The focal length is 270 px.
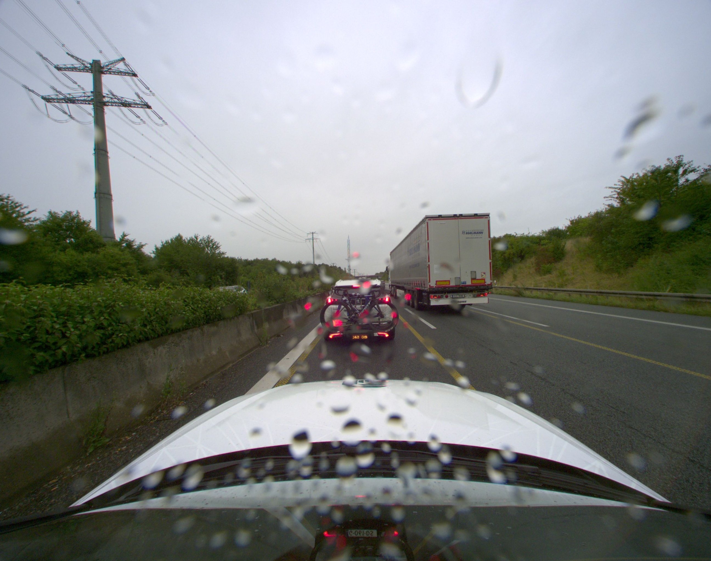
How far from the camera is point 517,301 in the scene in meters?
16.7

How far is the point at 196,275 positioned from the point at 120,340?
137 ft

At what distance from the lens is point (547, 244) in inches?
1400

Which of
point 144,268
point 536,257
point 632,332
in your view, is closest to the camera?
point 632,332

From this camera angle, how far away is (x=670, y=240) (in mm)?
17829

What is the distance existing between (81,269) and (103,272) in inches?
74.6

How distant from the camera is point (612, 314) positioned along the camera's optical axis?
34.0ft

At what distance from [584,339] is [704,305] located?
8826mm

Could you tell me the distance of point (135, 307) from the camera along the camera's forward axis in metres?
3.23

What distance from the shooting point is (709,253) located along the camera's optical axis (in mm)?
13771

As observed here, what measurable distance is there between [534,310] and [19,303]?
48.7ft

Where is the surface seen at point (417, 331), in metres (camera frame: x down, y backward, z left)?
(1.52, -7.86, -1.68)

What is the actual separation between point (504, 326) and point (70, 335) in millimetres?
9126

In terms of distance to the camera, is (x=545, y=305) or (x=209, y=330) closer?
(x=209, y=330)

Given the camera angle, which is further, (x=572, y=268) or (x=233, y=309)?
(x=572, y=268)

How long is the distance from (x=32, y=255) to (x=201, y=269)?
19.4 m

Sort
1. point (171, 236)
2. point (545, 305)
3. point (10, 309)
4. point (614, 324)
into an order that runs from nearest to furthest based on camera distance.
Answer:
point (10, 309)
point (614, 324)
point (545, 305)
point (171, 236)

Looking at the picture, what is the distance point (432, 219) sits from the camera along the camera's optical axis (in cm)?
1031

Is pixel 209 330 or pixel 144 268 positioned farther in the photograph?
pixel 144 268

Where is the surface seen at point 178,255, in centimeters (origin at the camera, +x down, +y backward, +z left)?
(-331, -3879, 2660)

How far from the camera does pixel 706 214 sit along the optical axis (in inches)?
674

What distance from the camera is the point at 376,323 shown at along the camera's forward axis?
602 cm

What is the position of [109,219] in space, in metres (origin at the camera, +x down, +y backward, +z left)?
(-16.43, -73.65, 69.57)
